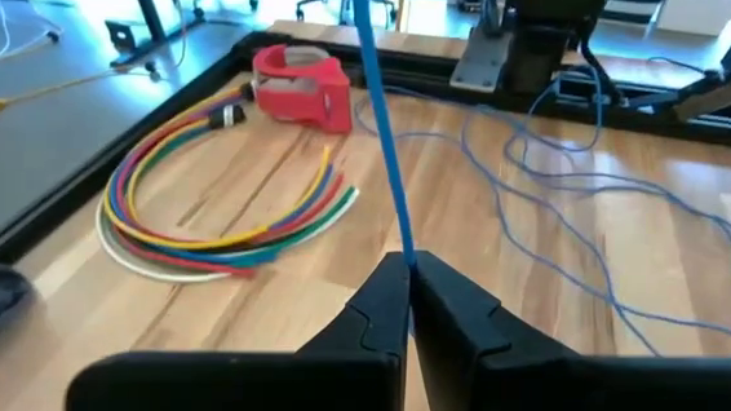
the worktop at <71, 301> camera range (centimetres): 31.1
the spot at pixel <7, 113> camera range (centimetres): 224.3
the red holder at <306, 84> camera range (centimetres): 43.5
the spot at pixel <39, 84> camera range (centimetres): 247.8
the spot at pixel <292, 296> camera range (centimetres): 31.1
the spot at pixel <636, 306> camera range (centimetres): 29.8
